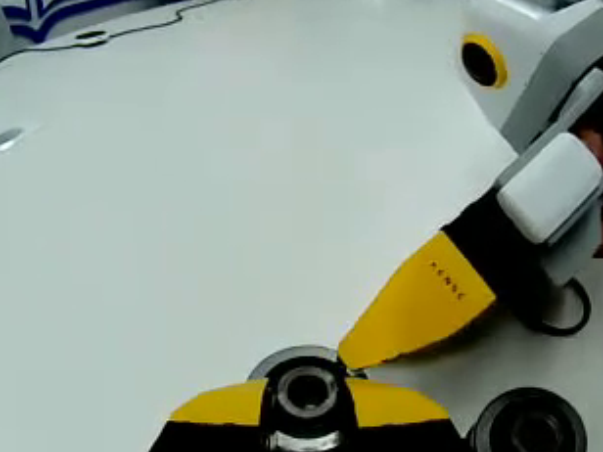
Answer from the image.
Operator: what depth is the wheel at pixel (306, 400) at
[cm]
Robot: Estimated at 12.4 cm.
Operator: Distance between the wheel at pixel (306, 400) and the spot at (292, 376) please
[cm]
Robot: My estimate is 0.9 cm.
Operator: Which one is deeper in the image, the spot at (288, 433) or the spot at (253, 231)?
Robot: I'd go with the spot at (253, 231).
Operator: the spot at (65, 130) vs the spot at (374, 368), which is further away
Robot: The spot at (65, 130).
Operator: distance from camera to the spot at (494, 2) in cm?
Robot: Estimated at 14.6 cm.
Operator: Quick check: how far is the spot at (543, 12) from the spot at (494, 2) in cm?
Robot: Straight line: 2.3 cm.
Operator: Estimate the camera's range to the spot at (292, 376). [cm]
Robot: Approximately 12.9 cm.
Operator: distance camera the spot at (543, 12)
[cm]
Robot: Somewhere near 13.4 cm.
